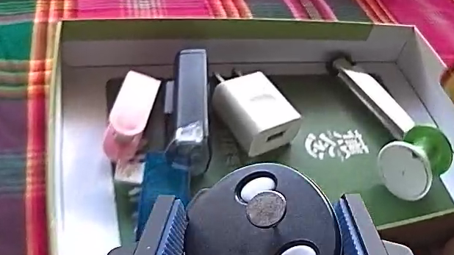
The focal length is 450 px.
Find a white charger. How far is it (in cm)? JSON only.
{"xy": [255, 114], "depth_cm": 23.4}
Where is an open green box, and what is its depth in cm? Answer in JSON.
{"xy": [81, 148], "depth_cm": 21.7}
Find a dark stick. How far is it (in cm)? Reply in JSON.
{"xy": [189, 96], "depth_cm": 22.5}
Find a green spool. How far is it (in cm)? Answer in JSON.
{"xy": [412, 162], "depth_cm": 22.5}
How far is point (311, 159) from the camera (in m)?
0.248
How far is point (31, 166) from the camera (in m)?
0.203
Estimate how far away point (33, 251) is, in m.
0.172
